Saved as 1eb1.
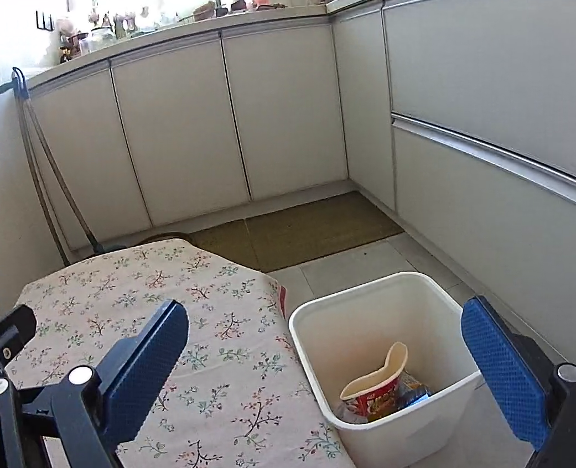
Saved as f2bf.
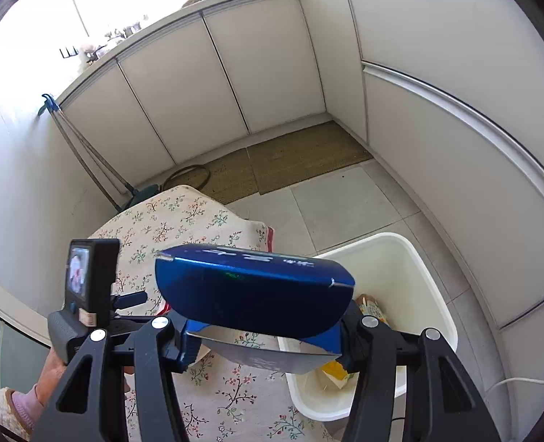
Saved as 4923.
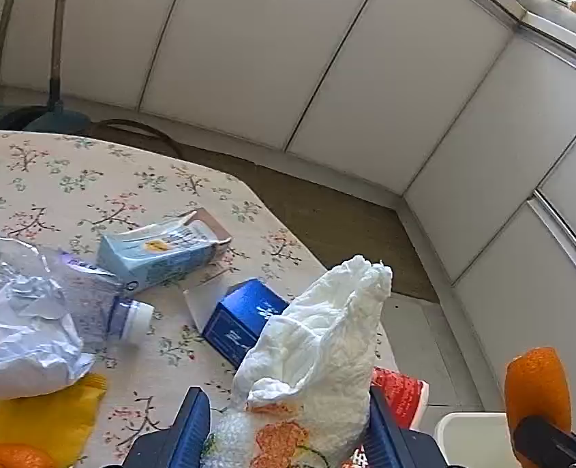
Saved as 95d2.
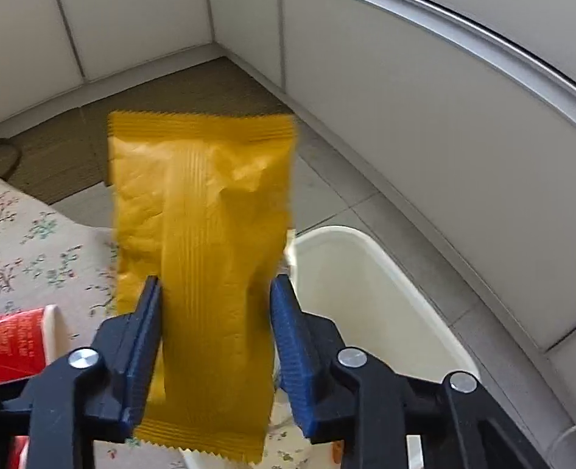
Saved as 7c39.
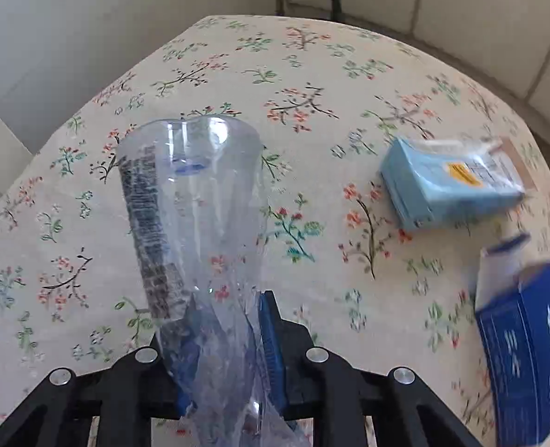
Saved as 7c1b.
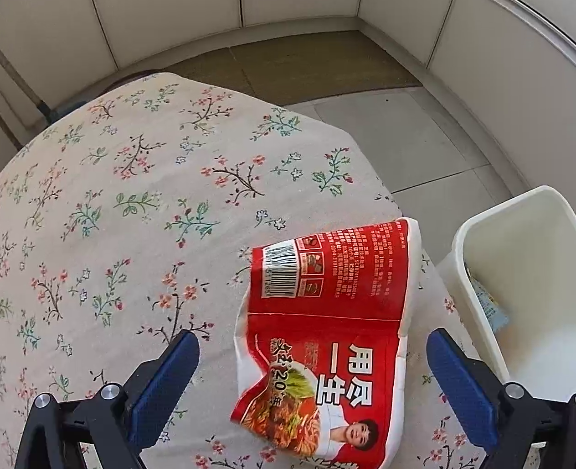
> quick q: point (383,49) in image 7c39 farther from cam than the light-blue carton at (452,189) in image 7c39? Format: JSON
{"answer": true}
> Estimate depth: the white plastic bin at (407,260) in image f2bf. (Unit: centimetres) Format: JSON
{"answer_cm": 28.7}
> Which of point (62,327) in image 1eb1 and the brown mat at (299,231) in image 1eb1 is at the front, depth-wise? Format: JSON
{"answer": "point (62,327) in image 1eb1"}
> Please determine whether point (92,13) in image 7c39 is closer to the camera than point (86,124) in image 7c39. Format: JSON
{"answer": false}
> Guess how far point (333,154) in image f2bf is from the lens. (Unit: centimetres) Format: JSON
{"answer_cm": 88.6}
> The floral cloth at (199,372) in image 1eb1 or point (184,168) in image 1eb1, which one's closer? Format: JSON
{"answer": "floral cloth at (199,372) in image 1eb1"}
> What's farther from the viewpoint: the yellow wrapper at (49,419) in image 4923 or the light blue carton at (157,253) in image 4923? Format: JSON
{"answer": "light blue carton"}
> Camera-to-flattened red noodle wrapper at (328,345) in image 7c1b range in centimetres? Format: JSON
{"answer_cm": 13.5}
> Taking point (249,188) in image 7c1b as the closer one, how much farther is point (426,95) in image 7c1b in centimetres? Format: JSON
{"answer_cm": 45.6}
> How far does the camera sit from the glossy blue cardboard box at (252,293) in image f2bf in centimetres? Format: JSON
{"answer_cm": 6.0}
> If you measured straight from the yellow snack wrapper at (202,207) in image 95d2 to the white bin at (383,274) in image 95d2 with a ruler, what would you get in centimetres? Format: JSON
{"answer_cm": 25.1}
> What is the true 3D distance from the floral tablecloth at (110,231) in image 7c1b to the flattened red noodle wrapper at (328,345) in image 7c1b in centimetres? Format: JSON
{"answer_cm": 19.1}
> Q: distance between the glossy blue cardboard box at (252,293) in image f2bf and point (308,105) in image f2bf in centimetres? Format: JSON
{"answer_cm": 108.6}
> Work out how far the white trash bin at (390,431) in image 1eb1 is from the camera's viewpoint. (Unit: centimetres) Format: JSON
{"answer_cm": 32.1}
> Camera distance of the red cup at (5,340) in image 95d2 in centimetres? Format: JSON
{"answer_cm": 21.1}
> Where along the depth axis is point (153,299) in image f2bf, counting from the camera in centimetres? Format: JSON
{"answer_cm": 34.3}
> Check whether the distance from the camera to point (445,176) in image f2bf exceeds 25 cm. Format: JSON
{"answer": true}
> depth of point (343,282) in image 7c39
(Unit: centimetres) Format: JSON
{"answer_cm": 15.7}
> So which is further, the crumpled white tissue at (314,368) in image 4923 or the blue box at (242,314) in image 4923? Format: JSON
{"answer": "blue box"}
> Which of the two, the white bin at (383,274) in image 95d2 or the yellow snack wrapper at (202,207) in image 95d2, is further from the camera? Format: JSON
{"answer": "white bin"}
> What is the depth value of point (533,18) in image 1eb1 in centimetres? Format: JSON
{"answer_cm": 32.8}
